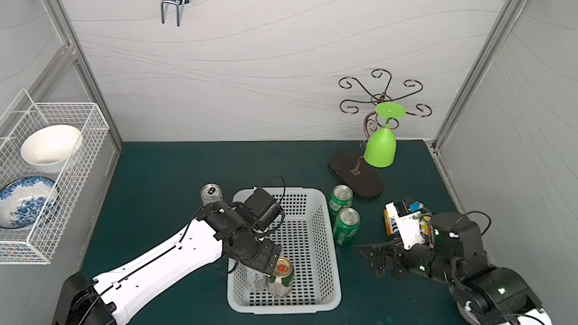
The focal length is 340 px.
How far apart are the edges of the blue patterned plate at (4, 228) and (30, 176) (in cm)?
10.4
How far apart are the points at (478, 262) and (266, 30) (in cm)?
76.4
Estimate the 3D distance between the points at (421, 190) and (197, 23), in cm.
86.2
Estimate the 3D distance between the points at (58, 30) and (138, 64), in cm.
21.5
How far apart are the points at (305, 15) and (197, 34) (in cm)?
30.3
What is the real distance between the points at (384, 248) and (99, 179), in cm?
96.5
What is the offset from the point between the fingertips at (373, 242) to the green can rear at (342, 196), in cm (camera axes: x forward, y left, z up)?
23.3, 1.4, 8.3
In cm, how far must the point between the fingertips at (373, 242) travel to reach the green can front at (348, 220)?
18.3
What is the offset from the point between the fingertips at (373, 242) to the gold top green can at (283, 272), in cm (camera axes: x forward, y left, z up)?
7.9, 19.0, -9.0
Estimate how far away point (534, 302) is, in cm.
47.6
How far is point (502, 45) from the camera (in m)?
0.958
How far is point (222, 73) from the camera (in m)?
1.043
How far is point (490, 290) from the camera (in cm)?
48.2
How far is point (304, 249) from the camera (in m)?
0.972
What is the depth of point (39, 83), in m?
0.819
